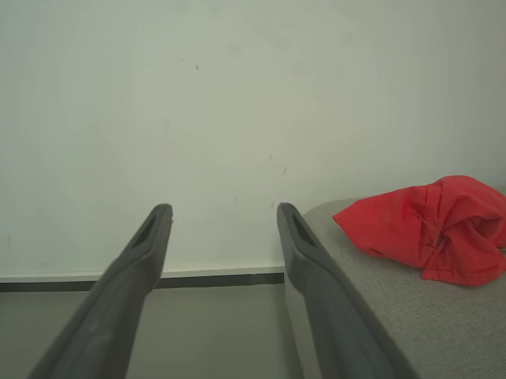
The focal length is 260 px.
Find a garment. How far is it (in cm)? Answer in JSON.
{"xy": [433, 230], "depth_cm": 28.1}
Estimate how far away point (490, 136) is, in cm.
56.7
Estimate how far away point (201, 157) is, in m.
0.610
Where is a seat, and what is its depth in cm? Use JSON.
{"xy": [482, 325], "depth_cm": 23.6}
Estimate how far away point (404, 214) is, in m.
0.308
